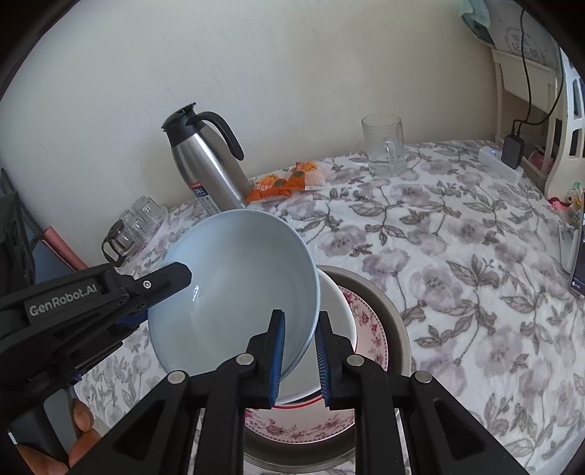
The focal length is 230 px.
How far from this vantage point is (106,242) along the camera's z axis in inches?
20.60

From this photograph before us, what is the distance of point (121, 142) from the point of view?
48.8cm

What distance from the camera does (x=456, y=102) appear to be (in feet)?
1.20

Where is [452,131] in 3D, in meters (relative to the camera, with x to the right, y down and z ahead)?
(0.426, -0.344, 0.430)

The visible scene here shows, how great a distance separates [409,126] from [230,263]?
1.840ft

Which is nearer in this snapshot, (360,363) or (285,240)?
(360,363)

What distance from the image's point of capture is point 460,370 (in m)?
0.18

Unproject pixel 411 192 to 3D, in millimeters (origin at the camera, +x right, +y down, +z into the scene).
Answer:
(206, -117, 355)

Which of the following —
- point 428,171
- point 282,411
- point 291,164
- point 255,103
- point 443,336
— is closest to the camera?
point 282,411

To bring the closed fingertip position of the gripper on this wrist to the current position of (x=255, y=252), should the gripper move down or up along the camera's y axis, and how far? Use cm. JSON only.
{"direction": "up", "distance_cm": 4.0}

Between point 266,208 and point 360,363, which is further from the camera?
point 266,208

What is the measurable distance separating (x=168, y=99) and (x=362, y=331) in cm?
67.5

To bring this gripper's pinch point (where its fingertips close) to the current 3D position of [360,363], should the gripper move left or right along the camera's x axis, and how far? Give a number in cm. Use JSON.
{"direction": "right", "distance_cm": 2.2}

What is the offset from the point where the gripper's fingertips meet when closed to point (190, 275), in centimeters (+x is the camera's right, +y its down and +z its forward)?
(-7.3, -2.5, 1.2)

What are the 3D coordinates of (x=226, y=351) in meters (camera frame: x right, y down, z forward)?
(-0.048, 0.064, 0.139)

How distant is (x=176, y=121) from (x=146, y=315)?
15.57 inches

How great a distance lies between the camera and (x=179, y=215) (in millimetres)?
623

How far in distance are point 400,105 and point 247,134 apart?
398 millimetres

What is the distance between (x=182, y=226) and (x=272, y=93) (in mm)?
422

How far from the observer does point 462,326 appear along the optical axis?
20.6 centimetres

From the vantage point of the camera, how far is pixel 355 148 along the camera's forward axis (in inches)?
20.48

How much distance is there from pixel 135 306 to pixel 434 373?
27.5cm

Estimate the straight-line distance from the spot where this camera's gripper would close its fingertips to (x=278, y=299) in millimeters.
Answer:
27

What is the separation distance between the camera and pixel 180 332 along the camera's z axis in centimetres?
13.7

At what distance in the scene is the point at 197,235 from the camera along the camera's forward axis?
148 mm

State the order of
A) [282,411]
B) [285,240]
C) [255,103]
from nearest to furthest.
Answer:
[285,240] → [282,411] → [255,103]

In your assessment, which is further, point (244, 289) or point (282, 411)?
point (282, 411)
